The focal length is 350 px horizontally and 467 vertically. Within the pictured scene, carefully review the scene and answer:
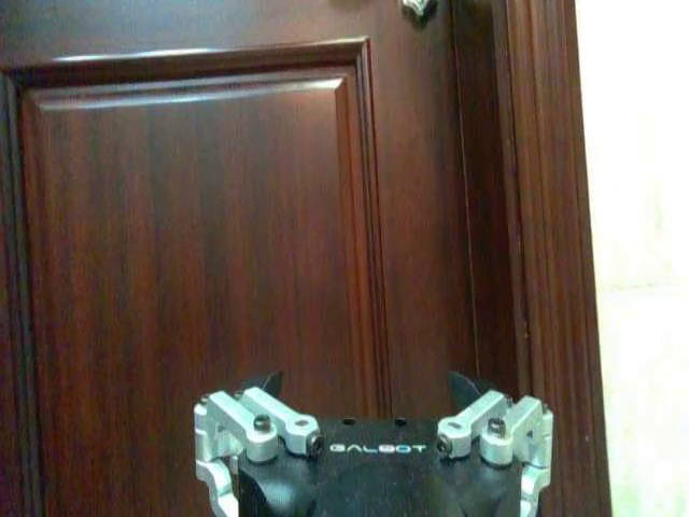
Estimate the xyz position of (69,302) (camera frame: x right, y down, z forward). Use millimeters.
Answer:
(-337, 36, 417)

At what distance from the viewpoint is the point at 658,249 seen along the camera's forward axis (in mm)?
372

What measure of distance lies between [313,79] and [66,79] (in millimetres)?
297

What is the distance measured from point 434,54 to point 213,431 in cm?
43.0

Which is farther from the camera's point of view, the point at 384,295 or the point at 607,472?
the point at 384,295

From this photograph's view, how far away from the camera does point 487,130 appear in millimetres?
390

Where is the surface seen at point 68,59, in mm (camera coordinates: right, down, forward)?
(-335, -181, 414)

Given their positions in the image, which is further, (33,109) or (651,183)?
(33,109)

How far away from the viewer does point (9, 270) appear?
407 millimetres

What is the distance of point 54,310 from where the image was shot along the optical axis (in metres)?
0.416

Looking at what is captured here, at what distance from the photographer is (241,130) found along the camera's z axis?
0.438 m

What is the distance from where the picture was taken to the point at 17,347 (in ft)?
1.338

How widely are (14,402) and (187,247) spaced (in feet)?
0.777

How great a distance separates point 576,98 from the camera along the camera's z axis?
34.1 centimetres

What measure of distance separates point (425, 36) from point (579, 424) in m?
0.380

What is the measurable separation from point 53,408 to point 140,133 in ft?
0.883

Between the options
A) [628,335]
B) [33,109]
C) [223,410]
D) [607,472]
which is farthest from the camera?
[33,109]

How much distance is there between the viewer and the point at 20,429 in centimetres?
40.9

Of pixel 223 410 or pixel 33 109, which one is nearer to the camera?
pixel 223 410

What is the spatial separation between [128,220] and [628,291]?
571 millimetres

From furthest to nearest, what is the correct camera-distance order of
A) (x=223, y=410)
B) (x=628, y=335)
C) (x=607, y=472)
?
(x=628, y=335) > (x=607, y=472) > (x=223, y=410)

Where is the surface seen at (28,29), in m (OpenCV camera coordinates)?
(-0.381, -0.207, 0.414)

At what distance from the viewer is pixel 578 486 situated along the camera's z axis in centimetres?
34.0
